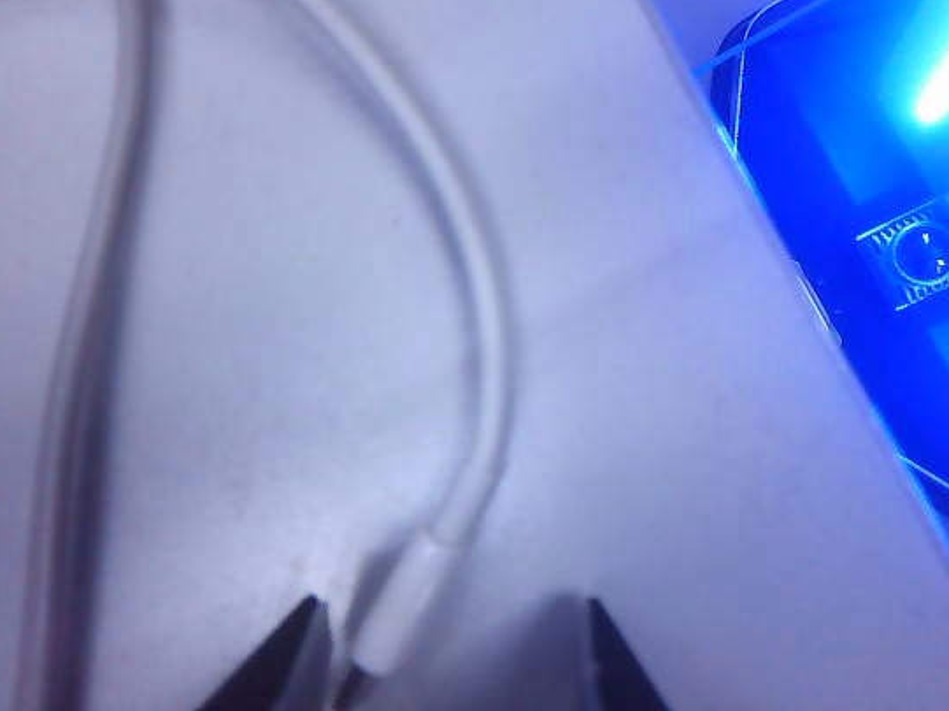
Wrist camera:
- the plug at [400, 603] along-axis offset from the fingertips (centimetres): 0.9
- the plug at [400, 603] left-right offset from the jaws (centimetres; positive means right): -0.8
